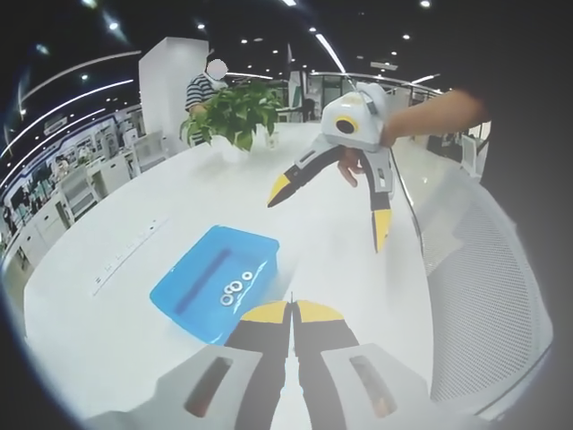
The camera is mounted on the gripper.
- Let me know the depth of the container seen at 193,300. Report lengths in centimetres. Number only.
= 23.2
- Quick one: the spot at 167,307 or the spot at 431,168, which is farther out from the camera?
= spot at 431,168
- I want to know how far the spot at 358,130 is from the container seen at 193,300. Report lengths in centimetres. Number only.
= 31.6
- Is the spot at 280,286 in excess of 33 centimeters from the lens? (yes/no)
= No
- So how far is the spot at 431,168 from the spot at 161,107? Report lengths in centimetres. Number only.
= 526.6
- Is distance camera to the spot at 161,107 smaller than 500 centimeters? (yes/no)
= Yes
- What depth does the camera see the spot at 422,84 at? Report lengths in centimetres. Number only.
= 380.9
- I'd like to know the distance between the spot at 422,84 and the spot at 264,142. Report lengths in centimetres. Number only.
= 640.5
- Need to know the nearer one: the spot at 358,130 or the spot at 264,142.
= spot at 358,130
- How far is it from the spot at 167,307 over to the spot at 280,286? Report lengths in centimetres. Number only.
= 16.9
